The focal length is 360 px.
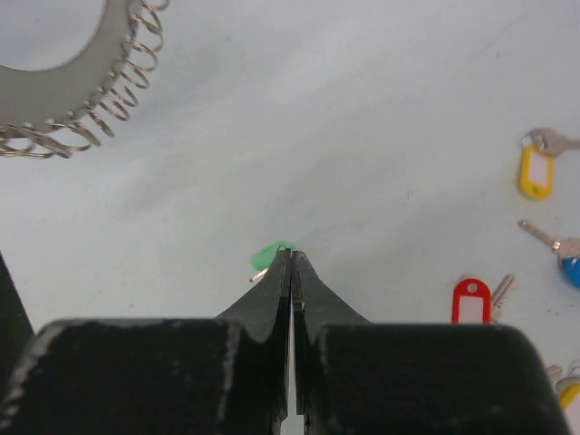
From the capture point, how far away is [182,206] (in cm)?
24.4

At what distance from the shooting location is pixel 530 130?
26.9 cm

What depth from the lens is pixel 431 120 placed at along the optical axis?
0.884ft

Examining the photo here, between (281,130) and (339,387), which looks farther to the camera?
(281,130)

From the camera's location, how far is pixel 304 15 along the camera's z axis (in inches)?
11.65

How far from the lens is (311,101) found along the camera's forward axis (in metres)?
0.27

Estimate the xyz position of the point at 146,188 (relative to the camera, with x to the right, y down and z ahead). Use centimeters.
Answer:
(-10.4, -2.2, 24.8)

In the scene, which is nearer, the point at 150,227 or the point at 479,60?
the point at 150,227

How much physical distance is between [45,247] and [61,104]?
0.13m

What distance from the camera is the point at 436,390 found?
30 mm

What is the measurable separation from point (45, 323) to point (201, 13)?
0.857ft

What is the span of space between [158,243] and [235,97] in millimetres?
123

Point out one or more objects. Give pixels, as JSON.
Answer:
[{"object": "green tag", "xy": [269, 256]}]

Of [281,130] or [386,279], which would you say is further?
[281,130]

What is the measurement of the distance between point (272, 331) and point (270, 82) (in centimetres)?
24.3

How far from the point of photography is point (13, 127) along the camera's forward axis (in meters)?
0.13

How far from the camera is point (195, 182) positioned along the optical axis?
0.25 metres

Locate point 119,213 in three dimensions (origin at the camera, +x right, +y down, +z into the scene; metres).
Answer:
(-0.120, -0.004, 0.242)
